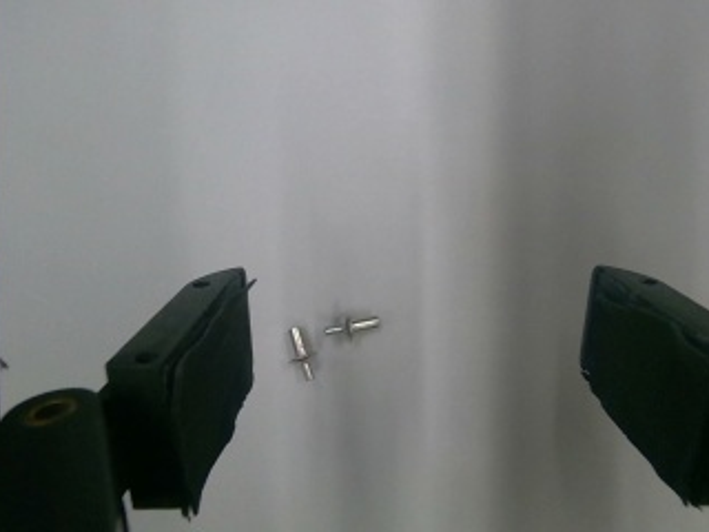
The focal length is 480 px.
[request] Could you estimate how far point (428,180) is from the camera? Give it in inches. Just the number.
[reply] 6.0
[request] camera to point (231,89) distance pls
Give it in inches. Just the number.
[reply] 5.9
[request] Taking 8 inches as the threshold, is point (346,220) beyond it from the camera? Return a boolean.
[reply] false
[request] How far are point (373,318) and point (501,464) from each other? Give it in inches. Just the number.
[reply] 2.6
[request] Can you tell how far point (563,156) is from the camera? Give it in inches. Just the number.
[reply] 6.1
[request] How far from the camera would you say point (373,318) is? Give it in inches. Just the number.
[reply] 6.1
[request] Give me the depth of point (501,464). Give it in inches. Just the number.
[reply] 6.2
